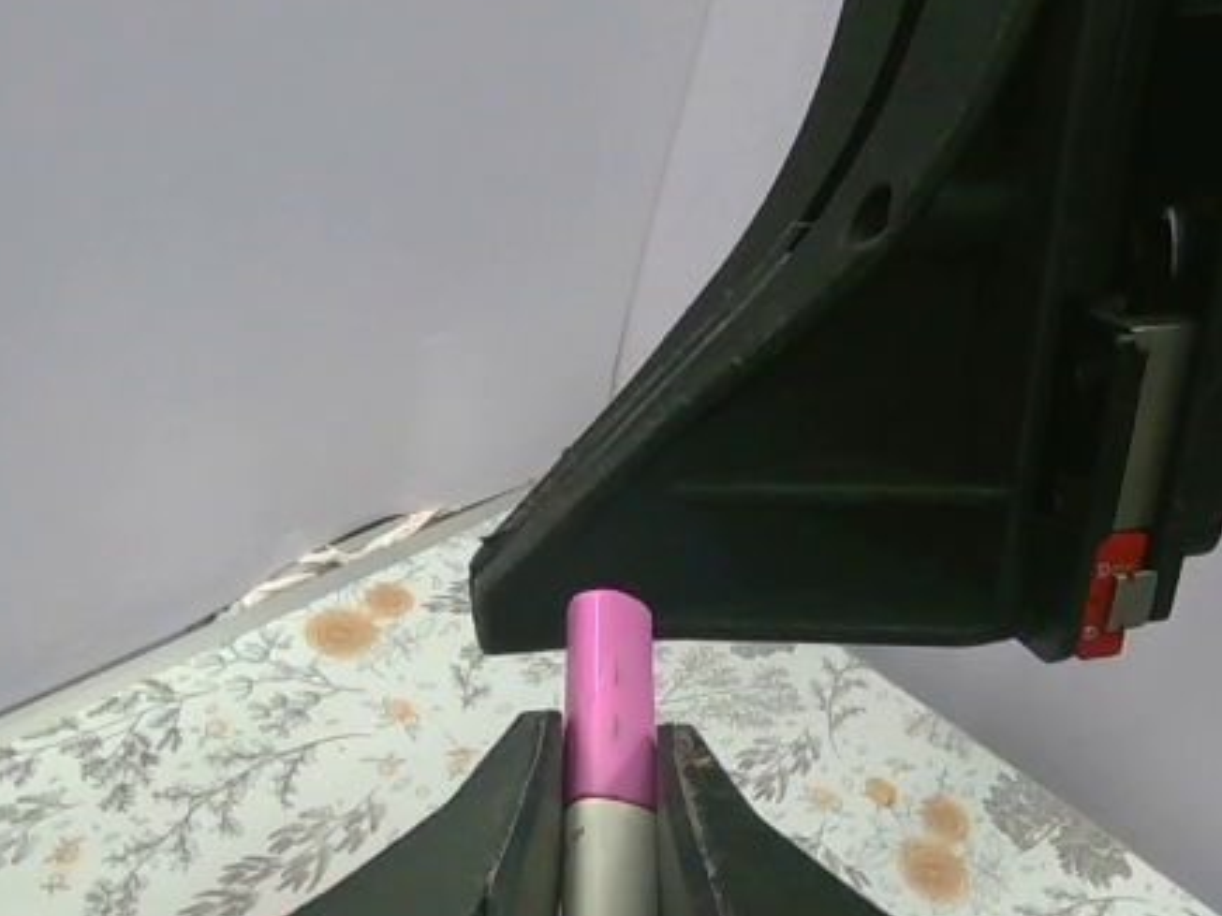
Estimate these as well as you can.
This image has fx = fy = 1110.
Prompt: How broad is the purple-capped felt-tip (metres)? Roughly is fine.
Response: 0.01

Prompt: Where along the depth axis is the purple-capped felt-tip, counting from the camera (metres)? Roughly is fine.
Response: 0.14

